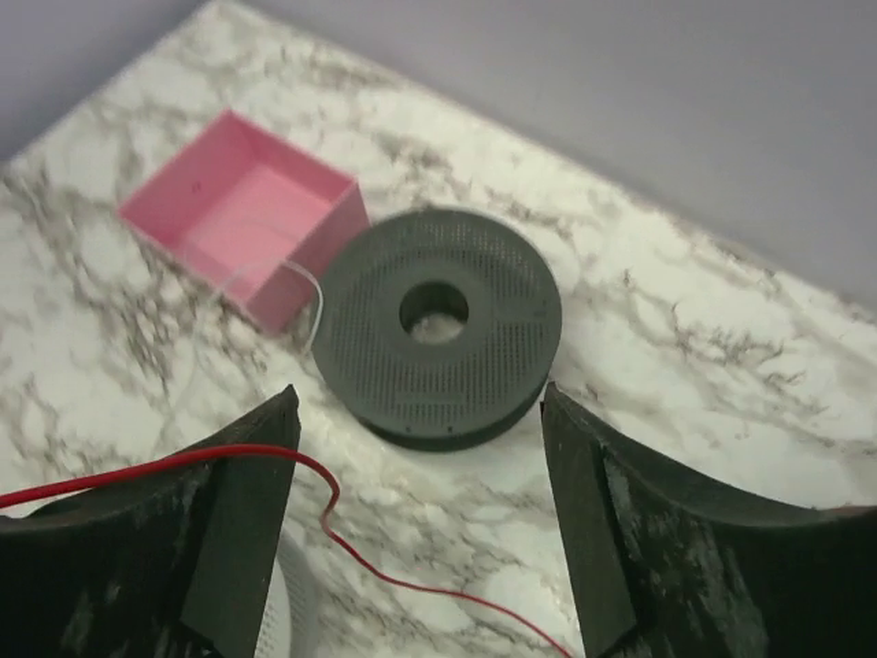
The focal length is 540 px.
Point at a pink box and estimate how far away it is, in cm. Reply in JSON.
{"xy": [241, 202], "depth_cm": 56.2}
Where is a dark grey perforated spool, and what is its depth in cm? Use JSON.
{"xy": [446, 396], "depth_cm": 39.8}
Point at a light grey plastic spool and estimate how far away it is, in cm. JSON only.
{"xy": [288, 634], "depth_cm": 34.1}
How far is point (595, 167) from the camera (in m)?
0.554
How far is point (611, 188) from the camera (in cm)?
54.4
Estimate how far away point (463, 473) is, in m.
0.440
